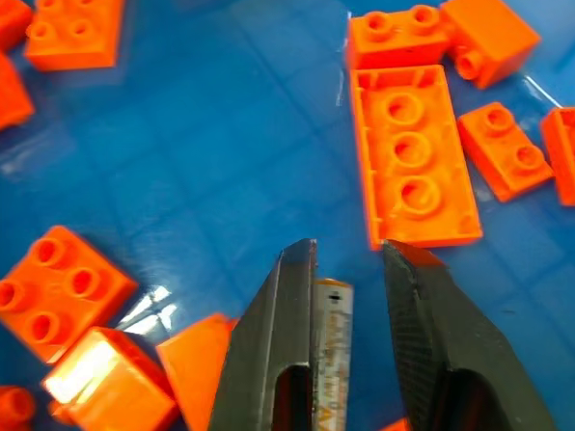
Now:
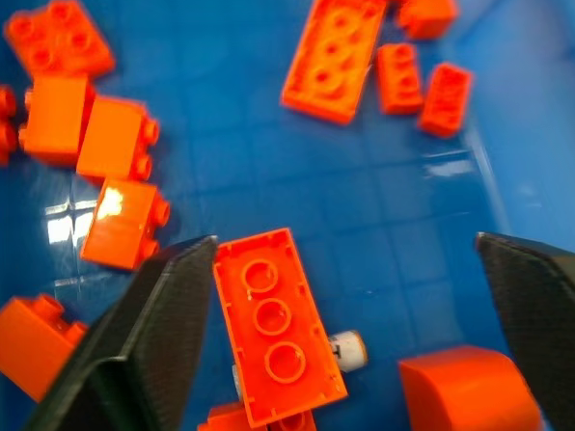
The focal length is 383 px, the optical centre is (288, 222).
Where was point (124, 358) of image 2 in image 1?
on the gripper
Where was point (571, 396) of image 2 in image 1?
on the gripper
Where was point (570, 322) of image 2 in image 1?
on the gripper
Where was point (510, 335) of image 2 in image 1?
on the gripper
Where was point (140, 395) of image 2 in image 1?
on the gripper
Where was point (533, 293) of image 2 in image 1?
on the gripper
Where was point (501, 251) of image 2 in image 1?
on the gripper
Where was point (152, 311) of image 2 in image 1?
on the gripper
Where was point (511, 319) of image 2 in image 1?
on the gripper
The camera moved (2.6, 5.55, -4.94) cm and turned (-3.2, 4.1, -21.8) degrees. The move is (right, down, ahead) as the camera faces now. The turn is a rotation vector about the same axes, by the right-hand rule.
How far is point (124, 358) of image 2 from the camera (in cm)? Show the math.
In image 1: it moves with the camera, so can't triangulate
Depth by eye: about 5.8 cm
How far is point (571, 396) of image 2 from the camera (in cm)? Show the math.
In image 1: it moves with the camera, so can't triangulate
Depth by eye: about 7.0 cm
